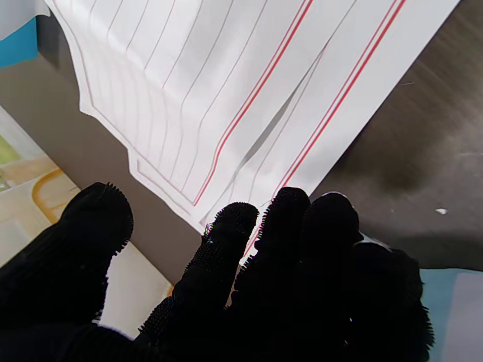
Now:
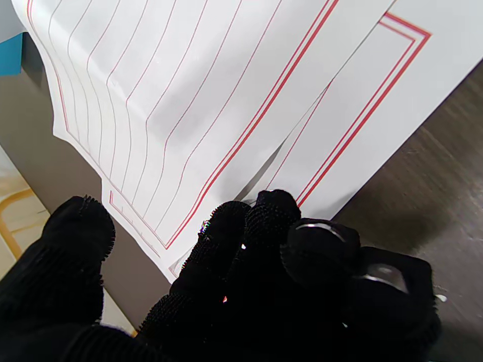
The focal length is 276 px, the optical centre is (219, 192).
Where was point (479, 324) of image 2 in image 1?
[475, 230]
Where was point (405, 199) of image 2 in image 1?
[405, 128]
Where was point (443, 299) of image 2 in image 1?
[444, 212]
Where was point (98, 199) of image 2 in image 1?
[126, 169]
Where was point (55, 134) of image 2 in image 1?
[81, 110]
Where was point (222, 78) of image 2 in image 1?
[234, 37]
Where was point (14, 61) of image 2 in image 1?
[31, 45]
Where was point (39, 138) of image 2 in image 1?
[64, 118]
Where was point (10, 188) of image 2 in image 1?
[41, 169]
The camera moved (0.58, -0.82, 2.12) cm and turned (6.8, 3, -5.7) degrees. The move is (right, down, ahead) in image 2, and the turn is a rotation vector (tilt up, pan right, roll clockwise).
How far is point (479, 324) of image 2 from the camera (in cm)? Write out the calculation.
Match in image 1: (475, 230)
Lens distortion: too large to triangulate
Estimated depth: about 10.6 cm
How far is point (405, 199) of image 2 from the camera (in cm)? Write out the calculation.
Match in image 1: (405, 128)
Lens distortion: small
Corrected for the turn = (405, 128) rotated by (-6.8, -3, 5.7) degrees = (386, 180)
Parallax in x = 386 - 405 = -19 px
Pixels from centre = 386 - 219 = 167 px
Depth = (focal length * move right - pixels from centre * move ahead) / parallax = (276 * 0.58 - 167 * 2.12) / (-19) = (160.08 - 354.04) / (-19) = -193.96 / (-19) = 10.2 cm
